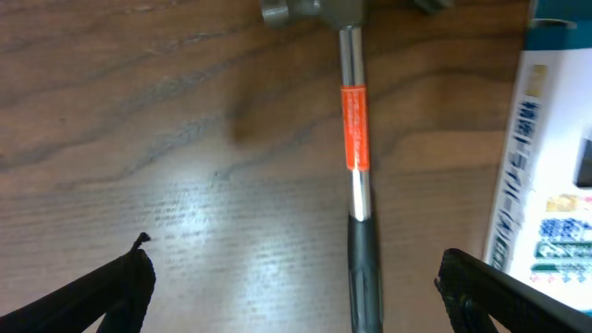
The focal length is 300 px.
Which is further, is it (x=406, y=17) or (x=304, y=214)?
(x=304, y=214)

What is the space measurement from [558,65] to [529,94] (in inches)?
0.59

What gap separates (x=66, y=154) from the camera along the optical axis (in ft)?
0.458

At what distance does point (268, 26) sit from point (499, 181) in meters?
0.124

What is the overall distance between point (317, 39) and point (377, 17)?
2.5 centimetres

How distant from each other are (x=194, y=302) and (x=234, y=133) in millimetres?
102

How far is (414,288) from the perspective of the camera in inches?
6.37

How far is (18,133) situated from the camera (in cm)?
13.6

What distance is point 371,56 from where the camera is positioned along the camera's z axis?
12.2 cm

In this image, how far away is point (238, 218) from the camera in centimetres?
15.0

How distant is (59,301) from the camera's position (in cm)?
6.1

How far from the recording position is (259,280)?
162mm

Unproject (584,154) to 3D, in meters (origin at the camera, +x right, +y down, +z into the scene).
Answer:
(0.109, -0.004, 0.112)

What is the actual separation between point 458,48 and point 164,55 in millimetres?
120

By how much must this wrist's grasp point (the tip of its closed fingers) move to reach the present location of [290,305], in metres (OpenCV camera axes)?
(-0.001, 0.044, 0.073)

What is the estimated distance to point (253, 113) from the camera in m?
0.131

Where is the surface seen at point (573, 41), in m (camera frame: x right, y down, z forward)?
(0.093, -0.041, 0.099)

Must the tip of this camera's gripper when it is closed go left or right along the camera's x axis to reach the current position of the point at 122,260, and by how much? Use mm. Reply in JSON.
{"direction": "left", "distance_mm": 46}

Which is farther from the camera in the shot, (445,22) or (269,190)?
(269,190)

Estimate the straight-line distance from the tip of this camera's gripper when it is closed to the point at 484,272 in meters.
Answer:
0.053

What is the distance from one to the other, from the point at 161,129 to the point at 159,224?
0.050 metres

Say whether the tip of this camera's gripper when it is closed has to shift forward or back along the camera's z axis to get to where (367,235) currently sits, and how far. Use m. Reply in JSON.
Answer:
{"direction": "forward", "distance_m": 0.044}

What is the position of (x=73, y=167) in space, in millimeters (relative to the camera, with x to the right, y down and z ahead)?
(-105, 1, 142)

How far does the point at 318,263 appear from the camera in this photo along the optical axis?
157 millimetres
